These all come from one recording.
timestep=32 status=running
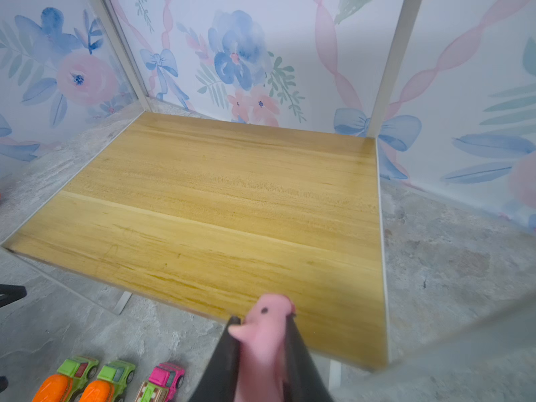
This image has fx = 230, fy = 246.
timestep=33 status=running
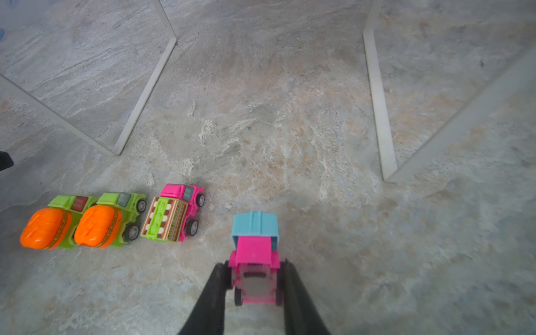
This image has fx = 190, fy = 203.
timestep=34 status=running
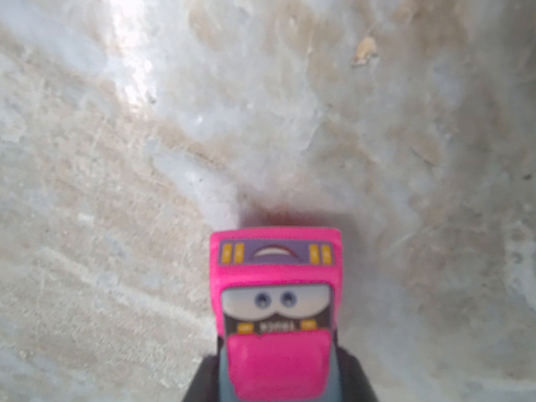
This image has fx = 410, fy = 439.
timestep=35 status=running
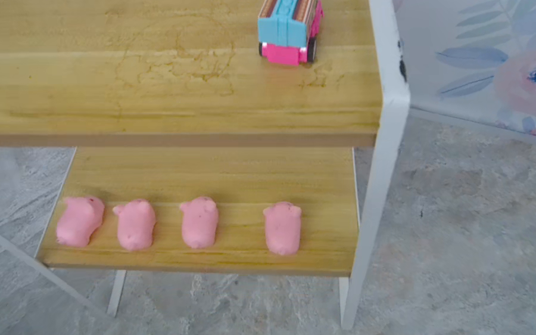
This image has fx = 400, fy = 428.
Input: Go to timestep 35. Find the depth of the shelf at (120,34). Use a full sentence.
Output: In camera coordinates, the shelf at (120,34) has a depth of 24.7 centimetres.
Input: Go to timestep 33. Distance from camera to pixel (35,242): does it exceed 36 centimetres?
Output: no
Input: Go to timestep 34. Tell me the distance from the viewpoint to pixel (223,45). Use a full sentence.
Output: Along the camera's viewing axis, pixel (223,45) is 7.8 centimetres out.
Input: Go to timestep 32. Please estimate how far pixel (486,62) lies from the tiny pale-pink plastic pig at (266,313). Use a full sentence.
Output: The tiny pale-pink plastic pig at (266,313) lies at a distance from pixel (486,62) of about 39.8 centimetres.
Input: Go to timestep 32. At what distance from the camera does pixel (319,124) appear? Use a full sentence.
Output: As far as I can tell, pixel (319,124) is 46.6 centimetres from the camera.
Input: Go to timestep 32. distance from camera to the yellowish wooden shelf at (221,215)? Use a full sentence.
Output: The camera sees the yellowish wooden shelf at (221,215) at a depth of 18.5 centimetres.
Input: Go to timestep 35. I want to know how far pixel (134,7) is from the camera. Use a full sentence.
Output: The scene depth at pixel (134,7) is 26.1 centimetres.
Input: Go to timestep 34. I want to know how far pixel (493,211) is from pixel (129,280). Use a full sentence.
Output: Between pixel (493,211) and pixel (129,280), the distance is 9.9 centimetres.
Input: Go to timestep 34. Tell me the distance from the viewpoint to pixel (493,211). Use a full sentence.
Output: The distance from the camera to pixel (493,211) is 9.6 centimetres.
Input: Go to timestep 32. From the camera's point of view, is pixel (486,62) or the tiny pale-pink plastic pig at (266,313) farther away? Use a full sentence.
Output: Ranking the tiny pale-pink plastic pig at (266,313) and pixel (486,62) by depth, the farther comes out as pixel (486,62).
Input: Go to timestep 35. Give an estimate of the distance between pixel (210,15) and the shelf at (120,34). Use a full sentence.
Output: The direct distance between pixel (210,15) and the shelf at (120,34) works out to 5.7 centimetres.
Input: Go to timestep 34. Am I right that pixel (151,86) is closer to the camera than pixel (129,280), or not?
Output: yes
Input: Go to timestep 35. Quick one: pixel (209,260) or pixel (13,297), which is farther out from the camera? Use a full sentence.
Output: Between pixel (209,260) and pixel (13,297), the one that lies farther from the camera is pixel (13,297).
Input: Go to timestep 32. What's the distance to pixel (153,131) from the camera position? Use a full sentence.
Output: The distance from the camera to pixel (153,131) comes out to 26.6 centimetres.
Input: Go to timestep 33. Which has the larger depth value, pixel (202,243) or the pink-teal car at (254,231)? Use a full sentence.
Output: Checking pixel (202,243) against the pink-teal car at (254,231), the farther from the camera turns out to be pixel (202,243).
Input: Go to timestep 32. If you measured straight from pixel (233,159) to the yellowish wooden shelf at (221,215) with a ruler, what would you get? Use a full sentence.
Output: The Euclidean distance from pixel (233,159) to the yellowish wooden shelf at (221,215) measures 6.7 centimetres.
